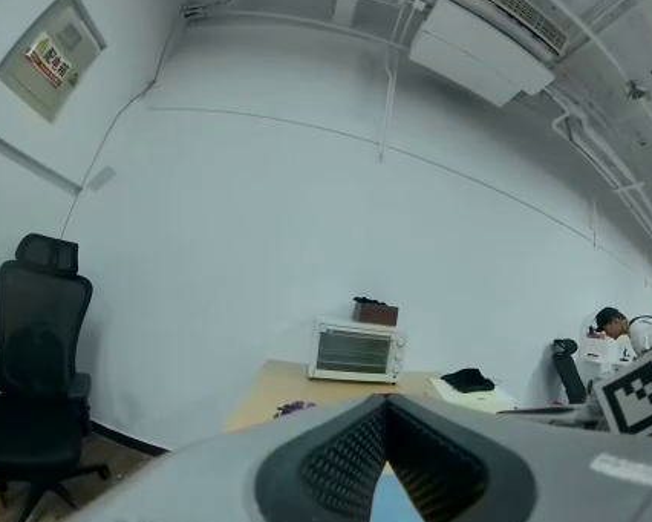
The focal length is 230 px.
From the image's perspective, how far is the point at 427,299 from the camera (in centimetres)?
125.7

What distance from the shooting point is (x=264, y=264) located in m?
1.221

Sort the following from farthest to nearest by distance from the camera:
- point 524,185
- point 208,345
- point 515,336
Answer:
point 524,185, point 515,336, point 208,345

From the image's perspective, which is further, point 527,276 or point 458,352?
point 527,276

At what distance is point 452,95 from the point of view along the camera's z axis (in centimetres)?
152.1

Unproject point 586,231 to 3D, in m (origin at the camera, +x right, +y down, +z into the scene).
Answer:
(2.691, -0.405, 1.492)

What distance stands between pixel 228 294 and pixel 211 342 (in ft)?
0.857

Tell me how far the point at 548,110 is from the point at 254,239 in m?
2.877

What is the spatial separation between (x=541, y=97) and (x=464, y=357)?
7.663 feet

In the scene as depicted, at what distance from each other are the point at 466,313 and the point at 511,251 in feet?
2.086

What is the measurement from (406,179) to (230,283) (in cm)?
117.9

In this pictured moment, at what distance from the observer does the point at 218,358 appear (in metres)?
1.129

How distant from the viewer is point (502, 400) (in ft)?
2.012

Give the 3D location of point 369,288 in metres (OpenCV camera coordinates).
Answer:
(0.236, 0.150, 1.243)

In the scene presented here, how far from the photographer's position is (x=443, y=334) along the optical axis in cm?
123.3

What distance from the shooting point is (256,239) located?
1.238 metres

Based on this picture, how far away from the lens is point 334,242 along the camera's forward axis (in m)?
1.267

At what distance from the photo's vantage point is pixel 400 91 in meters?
1.476

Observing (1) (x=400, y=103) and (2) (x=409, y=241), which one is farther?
(1) (x=400, y=103)

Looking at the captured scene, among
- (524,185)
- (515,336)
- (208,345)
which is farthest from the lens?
(524,185)

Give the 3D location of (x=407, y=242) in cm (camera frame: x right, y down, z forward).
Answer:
(47.6, -11.5, 130.0)

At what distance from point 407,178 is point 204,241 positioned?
122.8 centimetres

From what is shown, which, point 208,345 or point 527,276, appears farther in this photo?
point 527,276
